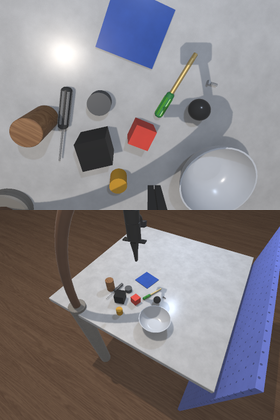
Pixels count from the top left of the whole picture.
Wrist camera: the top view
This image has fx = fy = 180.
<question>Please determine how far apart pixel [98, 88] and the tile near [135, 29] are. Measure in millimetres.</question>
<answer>The distance is about 117 mm.</answer>
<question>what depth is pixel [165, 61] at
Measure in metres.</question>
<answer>0.320 m, roughly.</answer>
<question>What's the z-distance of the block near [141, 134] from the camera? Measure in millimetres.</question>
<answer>Somewhere near 311 mm.</answer>
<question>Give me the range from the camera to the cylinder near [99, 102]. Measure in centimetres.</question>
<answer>Close to 30.5 cm.</answer>
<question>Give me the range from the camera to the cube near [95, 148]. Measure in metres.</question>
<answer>Somewhere near 0.295 m.</answer>
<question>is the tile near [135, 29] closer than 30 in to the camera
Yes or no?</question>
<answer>Yes</answer>
